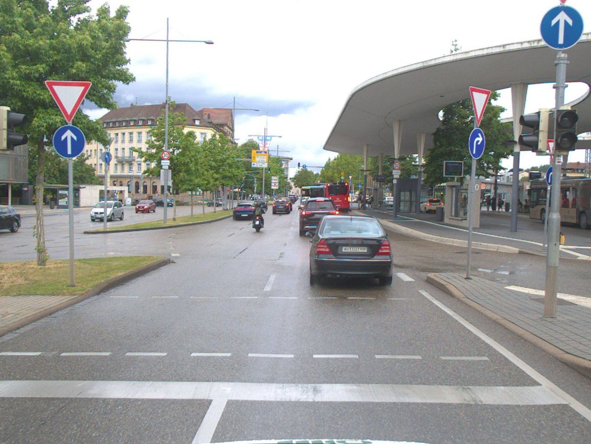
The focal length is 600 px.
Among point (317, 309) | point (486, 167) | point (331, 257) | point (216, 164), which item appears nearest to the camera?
point (317, 309)

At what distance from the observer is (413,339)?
7.07 meters

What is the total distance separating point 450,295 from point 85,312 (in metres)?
6.08

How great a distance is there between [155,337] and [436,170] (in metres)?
36.3

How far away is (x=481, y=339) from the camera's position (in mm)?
7055

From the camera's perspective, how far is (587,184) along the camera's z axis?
114ft

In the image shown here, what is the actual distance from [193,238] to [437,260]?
42.2 ft

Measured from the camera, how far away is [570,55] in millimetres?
8367

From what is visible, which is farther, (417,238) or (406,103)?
(406,103)

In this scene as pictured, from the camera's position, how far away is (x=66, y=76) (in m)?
13.0

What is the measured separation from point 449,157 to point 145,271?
30278 millimetres

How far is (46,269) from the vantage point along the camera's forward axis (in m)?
13.1

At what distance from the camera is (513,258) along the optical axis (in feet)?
54.4

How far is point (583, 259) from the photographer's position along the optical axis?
1712 centimetres

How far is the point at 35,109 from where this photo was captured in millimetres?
12640

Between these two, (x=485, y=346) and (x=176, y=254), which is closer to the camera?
(x=485, y=346)

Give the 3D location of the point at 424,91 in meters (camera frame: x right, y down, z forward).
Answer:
(7.31, -7.02, 33.85)

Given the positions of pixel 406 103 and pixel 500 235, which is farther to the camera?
pixel 406 103

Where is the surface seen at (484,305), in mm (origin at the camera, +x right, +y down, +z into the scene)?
(2937, 1236, 9260)

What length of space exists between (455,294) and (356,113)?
36.5 m

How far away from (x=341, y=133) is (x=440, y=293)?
51.3 meters

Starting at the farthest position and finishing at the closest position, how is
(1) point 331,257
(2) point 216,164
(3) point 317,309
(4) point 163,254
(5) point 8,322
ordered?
(2) point 216,164
(4) point 163,254
(1) point 331,257
(3) point 317,309
(5) point 8,322

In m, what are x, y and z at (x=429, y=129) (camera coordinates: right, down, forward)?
(12.01, -7.89, 53.46)
